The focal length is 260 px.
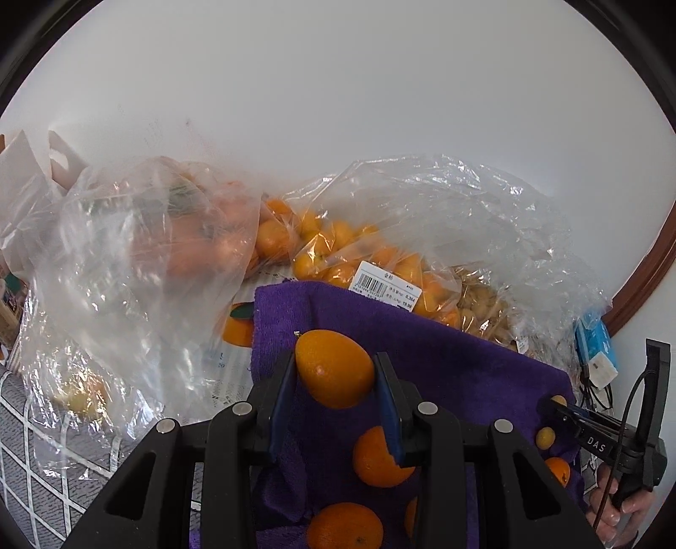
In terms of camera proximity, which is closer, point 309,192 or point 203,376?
point 203,376

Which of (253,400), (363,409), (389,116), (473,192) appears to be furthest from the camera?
(389,116)

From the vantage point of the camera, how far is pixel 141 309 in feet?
0.413

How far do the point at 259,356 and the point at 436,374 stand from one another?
14.1cm

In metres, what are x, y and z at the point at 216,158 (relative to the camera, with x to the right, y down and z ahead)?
(-0.129, -0.148, 0.238)

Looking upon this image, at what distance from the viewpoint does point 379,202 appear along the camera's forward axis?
212mm

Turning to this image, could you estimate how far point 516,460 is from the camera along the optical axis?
0.050m

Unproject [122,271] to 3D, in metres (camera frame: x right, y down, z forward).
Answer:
(-0.133, -0.014, 0.124)

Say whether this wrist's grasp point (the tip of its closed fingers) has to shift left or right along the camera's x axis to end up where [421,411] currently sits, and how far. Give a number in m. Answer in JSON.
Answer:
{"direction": "right", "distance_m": 0.028}

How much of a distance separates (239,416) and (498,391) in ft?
0.772

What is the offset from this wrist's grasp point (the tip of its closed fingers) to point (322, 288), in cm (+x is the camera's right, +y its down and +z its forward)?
(-0.8, -3.8, 4.9)

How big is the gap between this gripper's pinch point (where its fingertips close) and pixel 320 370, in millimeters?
31

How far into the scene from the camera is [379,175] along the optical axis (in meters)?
0.196

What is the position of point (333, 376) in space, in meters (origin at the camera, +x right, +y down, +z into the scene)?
(0.000, 0.033, 0.099)

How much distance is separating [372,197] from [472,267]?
135 mm

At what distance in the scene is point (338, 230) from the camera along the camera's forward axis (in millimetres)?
216

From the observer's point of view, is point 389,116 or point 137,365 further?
point 389,116

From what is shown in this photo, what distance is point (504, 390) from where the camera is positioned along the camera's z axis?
0.203m

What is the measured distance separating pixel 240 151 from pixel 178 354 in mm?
214

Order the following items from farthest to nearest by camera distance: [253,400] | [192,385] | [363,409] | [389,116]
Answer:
1. [389,116]
2. [363,409]
3. [192,385]
4. [253,400]

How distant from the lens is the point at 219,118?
0.207m

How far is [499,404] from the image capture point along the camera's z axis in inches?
7.55

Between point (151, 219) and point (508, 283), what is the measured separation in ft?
1.094

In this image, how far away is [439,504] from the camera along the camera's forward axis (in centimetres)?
4.0

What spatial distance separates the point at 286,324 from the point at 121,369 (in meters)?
0.112

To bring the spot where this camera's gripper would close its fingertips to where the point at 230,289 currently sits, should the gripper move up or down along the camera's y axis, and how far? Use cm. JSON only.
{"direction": "up", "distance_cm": 3.7}

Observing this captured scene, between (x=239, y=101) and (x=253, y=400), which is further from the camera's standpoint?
(x=239, y=101)
